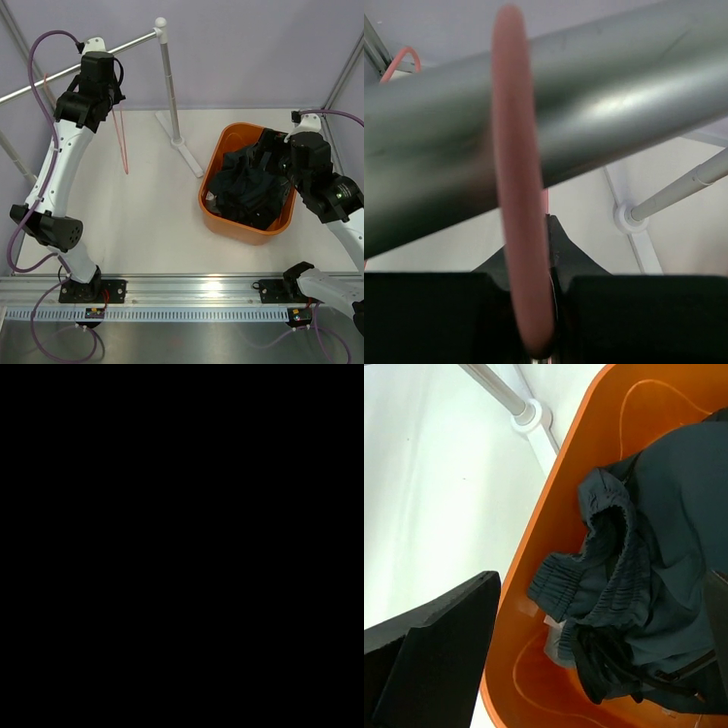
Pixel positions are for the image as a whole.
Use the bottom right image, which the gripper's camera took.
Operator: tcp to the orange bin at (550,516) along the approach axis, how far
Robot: Approx. 163mm.
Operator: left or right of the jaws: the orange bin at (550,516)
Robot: Left, I think.
